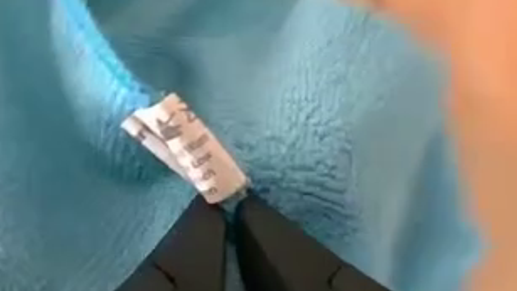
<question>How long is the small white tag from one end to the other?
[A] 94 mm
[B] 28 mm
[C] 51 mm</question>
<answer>B</answer>
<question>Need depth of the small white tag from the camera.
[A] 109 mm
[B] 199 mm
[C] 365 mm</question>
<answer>A</answer>
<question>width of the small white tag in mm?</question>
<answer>11 mm.</answer>
